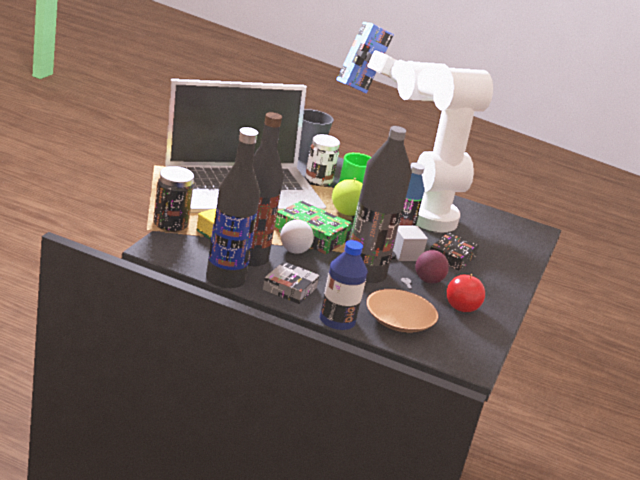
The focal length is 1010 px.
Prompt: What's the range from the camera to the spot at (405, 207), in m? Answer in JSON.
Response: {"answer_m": 2.2}

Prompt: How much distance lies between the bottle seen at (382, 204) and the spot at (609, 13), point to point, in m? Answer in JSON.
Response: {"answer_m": 2.9}

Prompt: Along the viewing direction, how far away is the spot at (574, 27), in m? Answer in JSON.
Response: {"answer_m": 4.6}

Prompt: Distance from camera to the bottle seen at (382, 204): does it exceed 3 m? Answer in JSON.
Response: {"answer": false}

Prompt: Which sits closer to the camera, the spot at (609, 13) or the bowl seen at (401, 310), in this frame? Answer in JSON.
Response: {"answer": "bowl seen at (401, 310)"}

